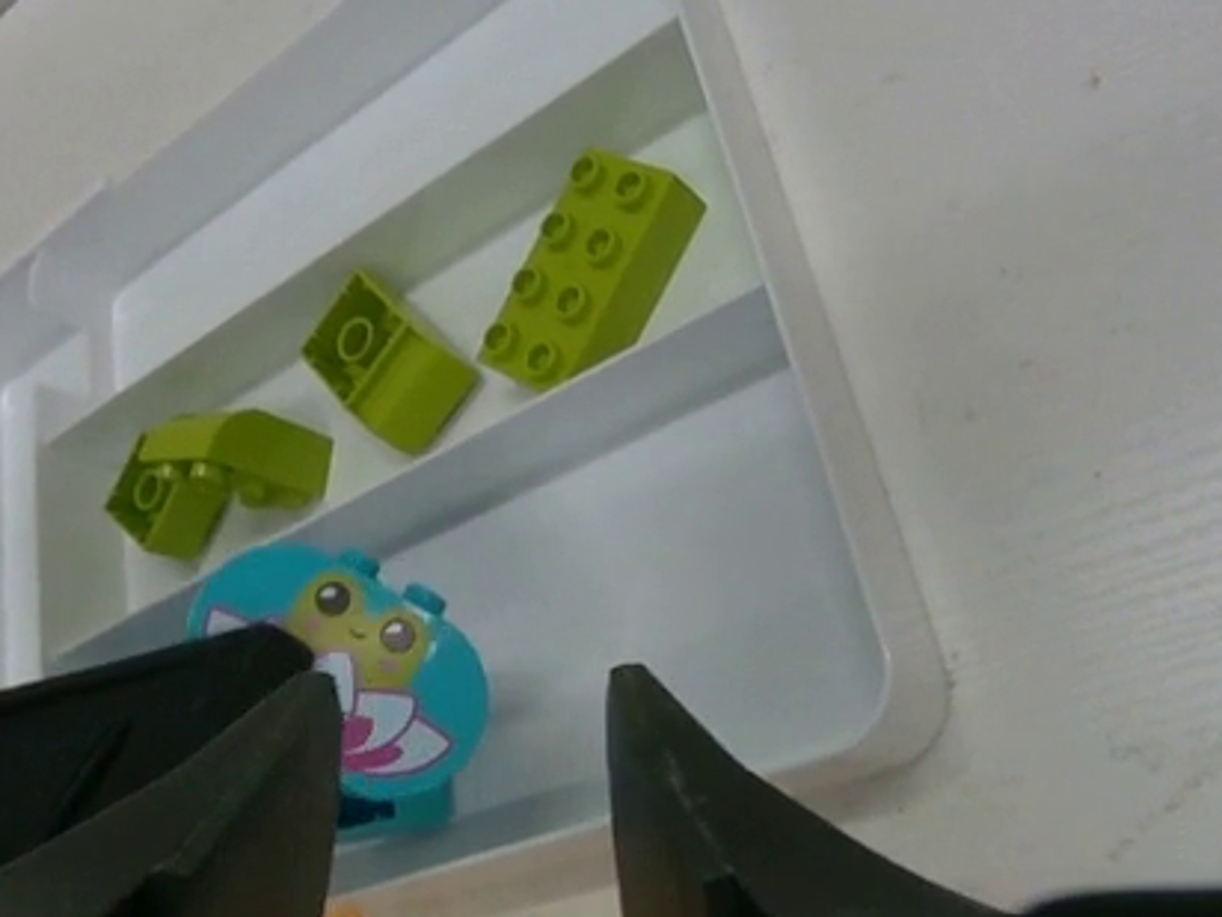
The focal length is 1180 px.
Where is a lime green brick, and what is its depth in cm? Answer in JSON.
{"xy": [615, 235], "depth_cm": 29.1}
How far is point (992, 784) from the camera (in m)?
0.24
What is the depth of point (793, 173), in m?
0.29
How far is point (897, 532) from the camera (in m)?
0.26
